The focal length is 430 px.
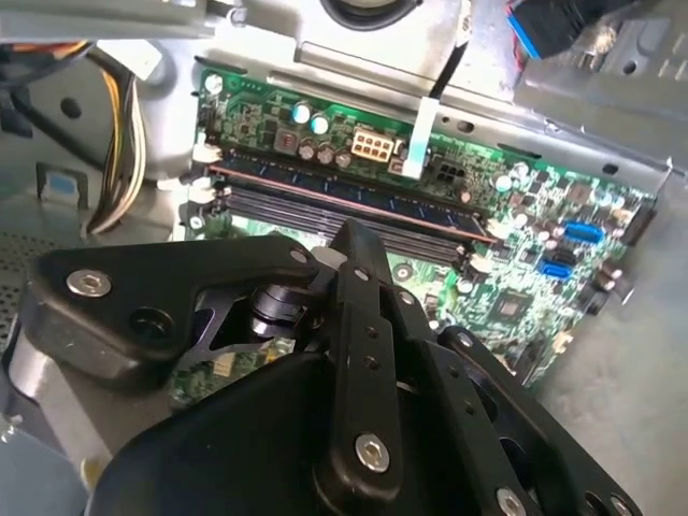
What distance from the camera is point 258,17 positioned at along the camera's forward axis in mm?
199

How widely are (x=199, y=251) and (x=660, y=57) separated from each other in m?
0.137

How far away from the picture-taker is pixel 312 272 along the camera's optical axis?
112 millimetres

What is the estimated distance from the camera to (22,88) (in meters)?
0.208

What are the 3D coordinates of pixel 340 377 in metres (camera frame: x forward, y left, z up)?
(0.075, 0.001, -0.021)

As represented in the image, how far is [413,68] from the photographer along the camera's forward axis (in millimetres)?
210

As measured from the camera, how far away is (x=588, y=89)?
0.498 feet

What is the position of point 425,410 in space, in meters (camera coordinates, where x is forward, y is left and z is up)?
(0.084, -0.016, -0.030)

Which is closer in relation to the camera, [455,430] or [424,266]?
[455,430]

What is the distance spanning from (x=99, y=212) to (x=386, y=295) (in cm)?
17.0

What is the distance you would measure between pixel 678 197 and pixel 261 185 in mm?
217

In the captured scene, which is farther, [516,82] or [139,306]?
[516,82]

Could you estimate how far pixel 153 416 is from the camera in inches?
2.58

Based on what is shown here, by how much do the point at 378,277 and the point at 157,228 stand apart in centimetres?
16.3

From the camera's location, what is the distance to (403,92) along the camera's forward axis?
0.213 metres

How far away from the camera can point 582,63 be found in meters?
0.158

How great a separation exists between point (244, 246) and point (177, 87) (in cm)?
14.7

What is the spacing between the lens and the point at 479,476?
2.58 inches

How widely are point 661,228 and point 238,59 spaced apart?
23.6cm

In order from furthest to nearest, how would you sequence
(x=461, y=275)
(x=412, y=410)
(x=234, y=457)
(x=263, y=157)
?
(x=461, y=275)
(x=263, y=157)
(x=412, y=410)
(x=234, y=457)

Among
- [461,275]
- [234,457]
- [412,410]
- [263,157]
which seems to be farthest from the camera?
[461,275]

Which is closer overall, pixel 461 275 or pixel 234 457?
pixel 234 457

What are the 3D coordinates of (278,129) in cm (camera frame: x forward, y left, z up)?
(20.2, 3.1, 6.1)
